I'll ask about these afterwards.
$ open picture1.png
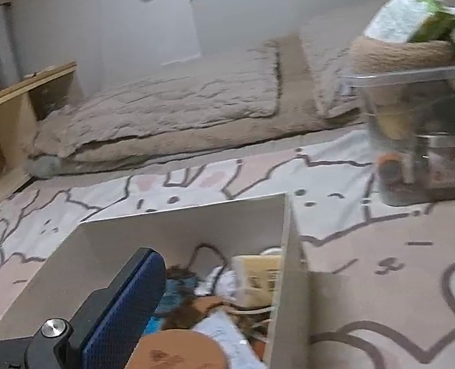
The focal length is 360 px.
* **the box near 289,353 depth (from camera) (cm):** 24.9
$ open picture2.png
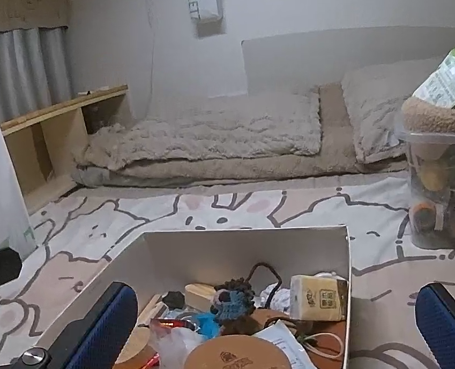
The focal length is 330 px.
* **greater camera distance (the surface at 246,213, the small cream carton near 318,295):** surface at 246,213
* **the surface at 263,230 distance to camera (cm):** 43.1
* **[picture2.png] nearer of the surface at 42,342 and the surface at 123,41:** surface at 42,342
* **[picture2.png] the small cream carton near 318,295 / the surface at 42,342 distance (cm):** 31.9
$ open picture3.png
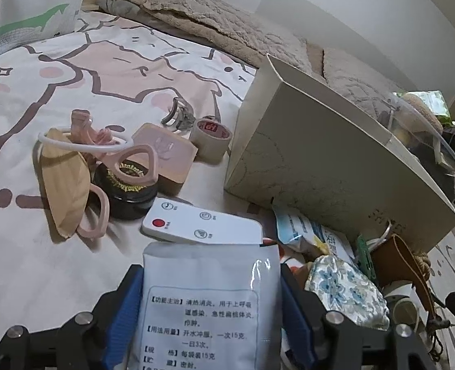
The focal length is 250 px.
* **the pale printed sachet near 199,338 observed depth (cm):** 8.6
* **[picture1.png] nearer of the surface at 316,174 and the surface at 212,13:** surface at 316,174
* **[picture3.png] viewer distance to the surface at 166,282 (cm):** 10.3
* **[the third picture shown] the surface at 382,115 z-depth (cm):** 66.6
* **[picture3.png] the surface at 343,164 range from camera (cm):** 20.7
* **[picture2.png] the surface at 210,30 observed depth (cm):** 124.8
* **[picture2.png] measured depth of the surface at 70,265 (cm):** 64.6
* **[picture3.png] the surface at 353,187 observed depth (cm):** 21.8
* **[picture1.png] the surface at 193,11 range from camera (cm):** 118.8
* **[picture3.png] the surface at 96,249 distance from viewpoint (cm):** 12.9
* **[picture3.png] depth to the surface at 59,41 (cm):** 33.4
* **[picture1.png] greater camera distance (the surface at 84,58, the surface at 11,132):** surface at 84,58
